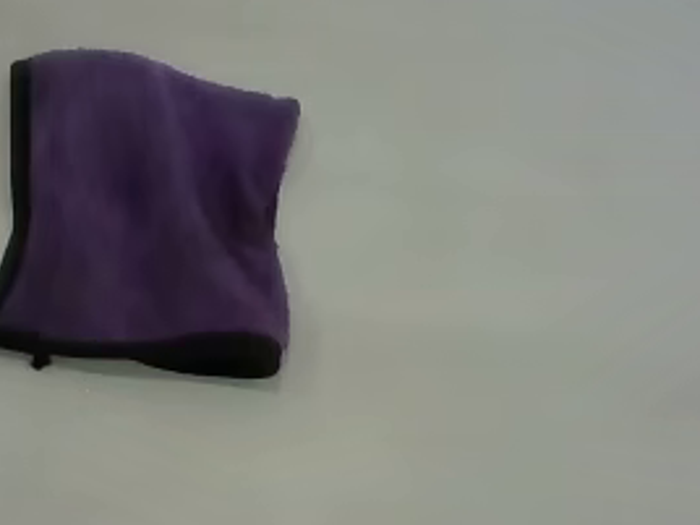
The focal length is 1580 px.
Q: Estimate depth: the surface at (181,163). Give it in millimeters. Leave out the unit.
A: 579
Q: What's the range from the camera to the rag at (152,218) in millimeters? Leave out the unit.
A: 568
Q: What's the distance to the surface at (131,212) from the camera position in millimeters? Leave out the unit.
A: 570
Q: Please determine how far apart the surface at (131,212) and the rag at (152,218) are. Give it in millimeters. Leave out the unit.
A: 8
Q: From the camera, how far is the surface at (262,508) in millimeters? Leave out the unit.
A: 514
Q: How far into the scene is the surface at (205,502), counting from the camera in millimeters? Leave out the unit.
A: 513
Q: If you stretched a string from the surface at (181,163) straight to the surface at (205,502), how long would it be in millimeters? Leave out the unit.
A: 133
